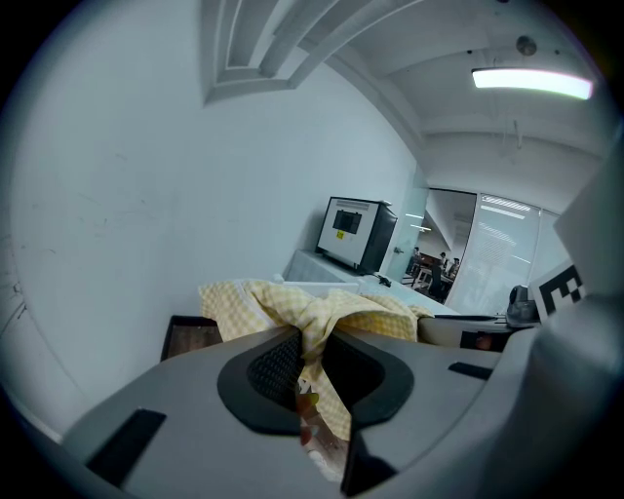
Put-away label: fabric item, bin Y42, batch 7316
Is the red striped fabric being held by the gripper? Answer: It's yellow and white checked, not red striped.
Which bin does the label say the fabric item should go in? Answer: Bin Y42
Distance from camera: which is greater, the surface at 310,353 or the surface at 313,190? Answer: the surface at 313,190
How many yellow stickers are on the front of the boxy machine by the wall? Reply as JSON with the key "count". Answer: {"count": 1}
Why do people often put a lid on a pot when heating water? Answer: A lid traps heat and steam, so the water boils faster.
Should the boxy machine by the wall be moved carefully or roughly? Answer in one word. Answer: Carefully
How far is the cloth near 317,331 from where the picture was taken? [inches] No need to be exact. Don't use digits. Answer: three inches
